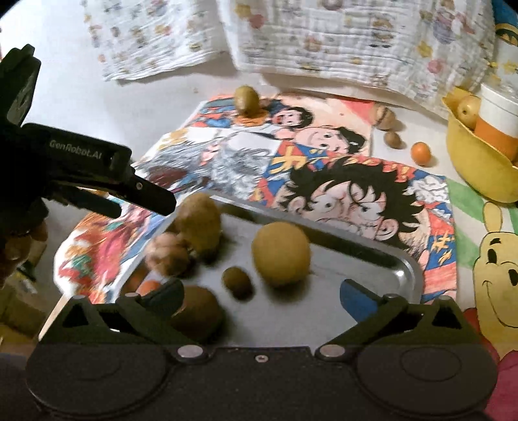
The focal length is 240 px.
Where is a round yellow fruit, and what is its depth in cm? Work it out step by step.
Location: (281, 253)
Edges: (272, 222), (290, 283)
Size in the image = sqrt((290 - 272)^2 + (283 - 222)^2) = 64 px
Physical size: about 5.9 cm
Depth = focal length * physical size / size in the image = 240 * 5.9 / 64 = 22.1 cm
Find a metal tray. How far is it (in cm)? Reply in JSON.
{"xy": [308, 314], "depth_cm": 21.3}
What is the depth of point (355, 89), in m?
0.37
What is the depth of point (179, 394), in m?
0.04
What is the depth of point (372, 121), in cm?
37.1
